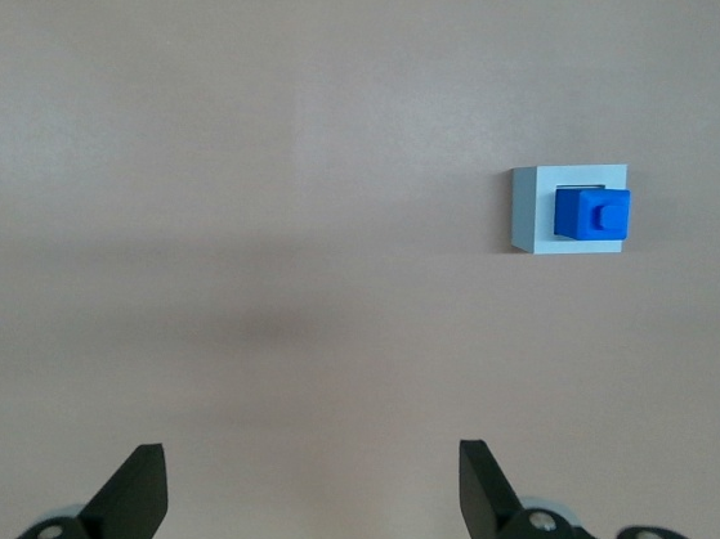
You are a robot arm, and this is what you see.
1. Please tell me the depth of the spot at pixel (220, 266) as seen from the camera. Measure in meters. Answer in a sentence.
Measured from the camera, the spot at pixel (220, 266) is 0.601 meters away.
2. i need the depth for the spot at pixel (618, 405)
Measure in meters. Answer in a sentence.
The spot at pixel (618, 405) is at a depth of 0.634 meters.
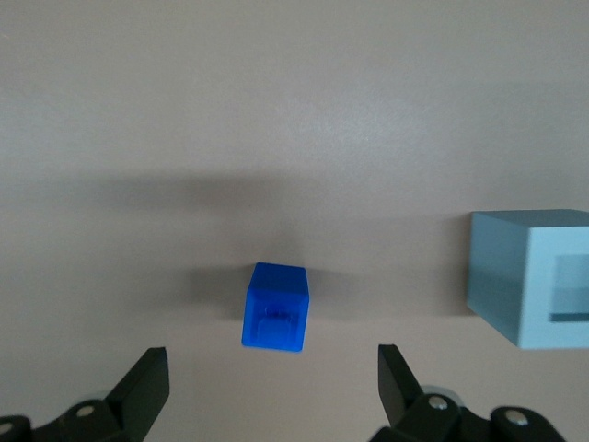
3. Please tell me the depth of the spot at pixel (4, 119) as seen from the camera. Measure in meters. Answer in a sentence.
Measured from the camera, the spot at pixel (4, 119) is 0.293 meters away.
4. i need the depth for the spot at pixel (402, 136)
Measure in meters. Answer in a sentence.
The spot at pixel (402, 136) is at a depth of 0.303 meters.
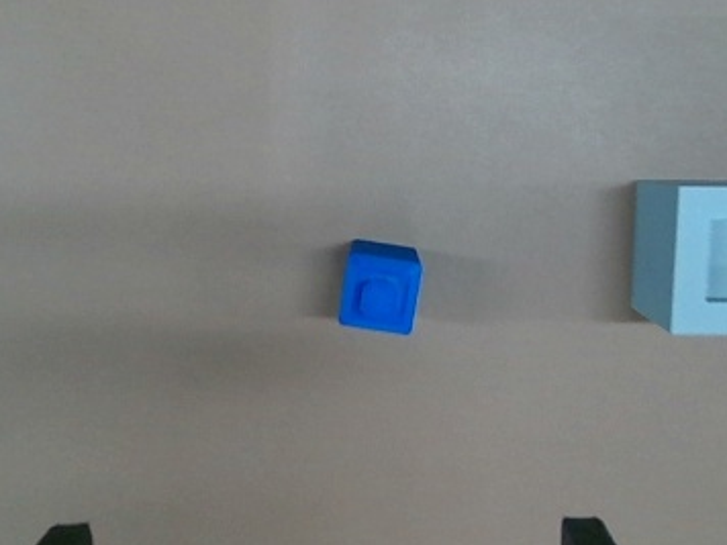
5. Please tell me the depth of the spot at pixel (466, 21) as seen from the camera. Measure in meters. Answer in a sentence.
Measured from the camera, the spot at pixel (466, 21) is 0.523 meters away.
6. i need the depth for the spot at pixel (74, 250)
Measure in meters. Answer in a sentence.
The spot at pixel (74, 250) is at a depth of 0.554 meters.
